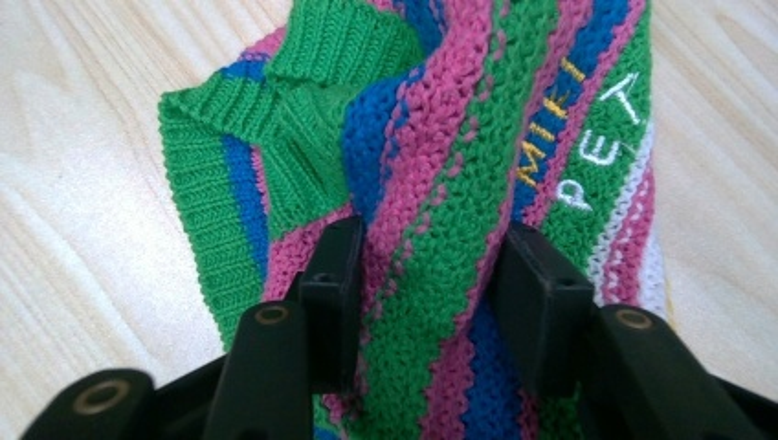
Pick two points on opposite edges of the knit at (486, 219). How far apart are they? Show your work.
Real span ≈ 12.4 cm
Edges: (182, 219), (652, 219)
Span in the image = 652 - 182 = 470 px
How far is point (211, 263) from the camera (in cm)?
11.3
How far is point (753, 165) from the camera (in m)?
0.12
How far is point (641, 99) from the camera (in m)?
0.09
